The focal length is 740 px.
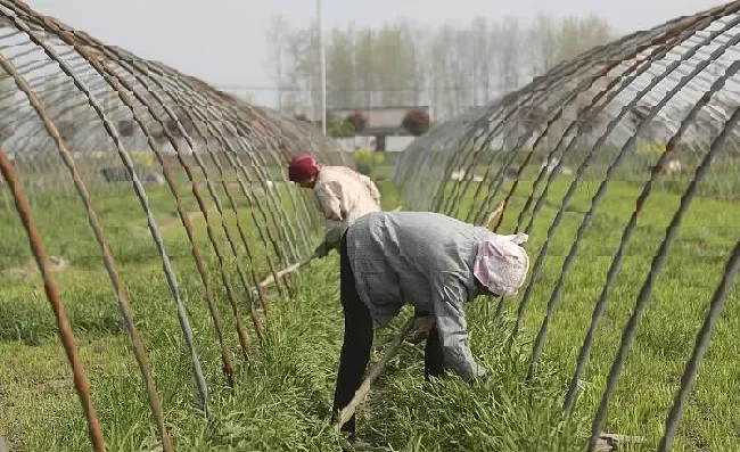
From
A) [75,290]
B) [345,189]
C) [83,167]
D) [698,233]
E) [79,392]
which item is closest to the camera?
[79,392]

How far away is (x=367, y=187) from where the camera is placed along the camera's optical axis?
705 centimetres

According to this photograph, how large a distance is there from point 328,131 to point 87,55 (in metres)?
38.1

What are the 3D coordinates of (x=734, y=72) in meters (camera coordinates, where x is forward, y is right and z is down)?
(3.34, 1.64, -0.69)

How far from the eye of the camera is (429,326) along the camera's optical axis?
4398 mm

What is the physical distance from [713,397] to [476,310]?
1687mm

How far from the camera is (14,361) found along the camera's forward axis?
6.08m

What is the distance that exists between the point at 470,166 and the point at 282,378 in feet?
15.2

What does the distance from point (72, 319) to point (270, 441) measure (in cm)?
391

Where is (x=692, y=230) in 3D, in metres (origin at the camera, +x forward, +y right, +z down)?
(12.31, 5.34, 0.08)

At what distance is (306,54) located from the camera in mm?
65625

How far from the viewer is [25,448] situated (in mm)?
4105

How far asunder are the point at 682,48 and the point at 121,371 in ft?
17.7

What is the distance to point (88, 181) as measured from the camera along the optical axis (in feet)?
65.0

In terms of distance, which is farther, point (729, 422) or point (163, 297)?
point (163, 297)

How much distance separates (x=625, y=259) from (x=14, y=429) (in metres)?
7.91

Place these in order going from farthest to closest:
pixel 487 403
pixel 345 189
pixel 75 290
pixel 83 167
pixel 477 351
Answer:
1. pixel 83 167
2. pixel 75 290
3. pixel 345 189
4. pixel 477 351
5. pixel 487 403

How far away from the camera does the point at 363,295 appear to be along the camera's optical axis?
405 centimetres

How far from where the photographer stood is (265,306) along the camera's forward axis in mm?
5777

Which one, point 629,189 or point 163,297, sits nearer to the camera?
point 163,297

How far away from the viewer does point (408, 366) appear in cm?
508

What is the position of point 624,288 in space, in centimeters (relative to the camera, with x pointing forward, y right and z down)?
(801, 274, 67)

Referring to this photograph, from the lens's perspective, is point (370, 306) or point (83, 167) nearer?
point (370, 306)
